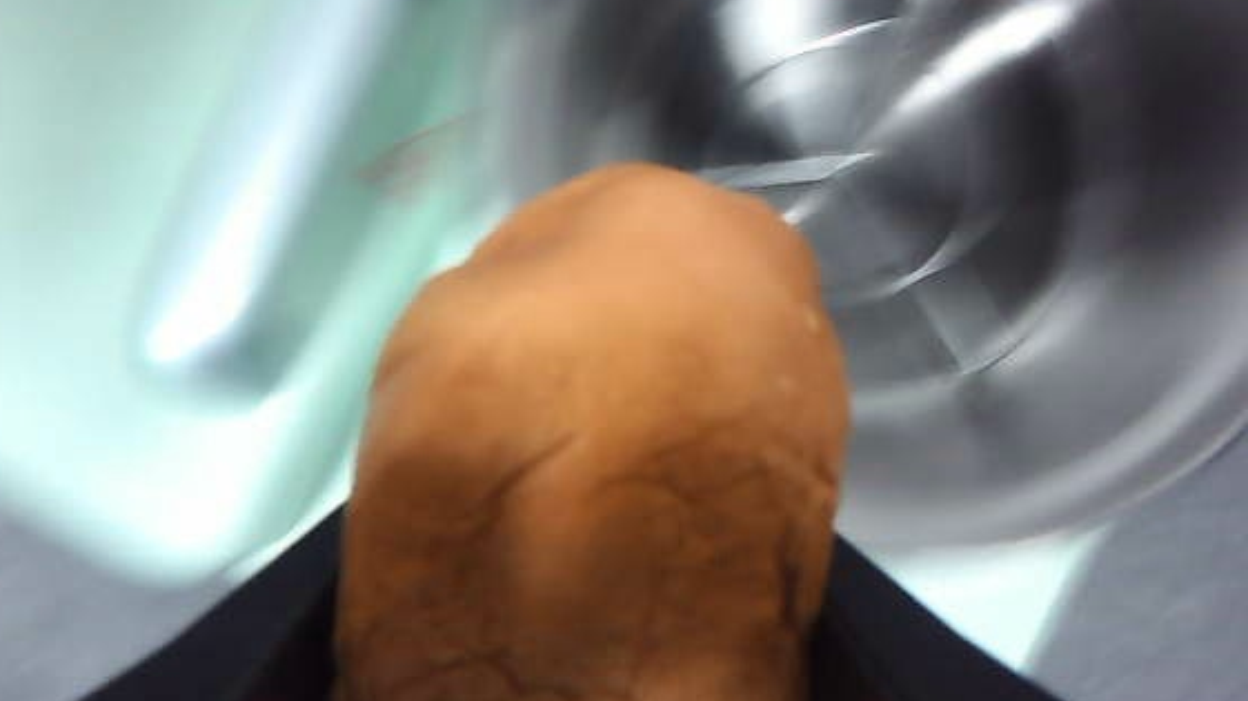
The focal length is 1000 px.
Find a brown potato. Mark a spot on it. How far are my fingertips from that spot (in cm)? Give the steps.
Where the fingertips would meet: at (562, 522), depth ≈ 12.3 cm
Brown potato: at (588, 541), depth ≈ 8.4 cm
Ahead = object depth - fingertip depth = 8.4 - 12.3 = -3.9 cm
Right of the fingertips ≈ 0.2 cm
Down from the fingertips ≈ -0.8 cm
Total distance = sqrt(ahead^2 + right^2 + down^2) = sqrt((-3.9)^2 + 0.2^2 + (-0.8)^2) = 4.0 cm
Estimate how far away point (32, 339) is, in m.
0.260
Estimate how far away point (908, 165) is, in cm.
22.6
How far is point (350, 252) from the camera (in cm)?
24.5
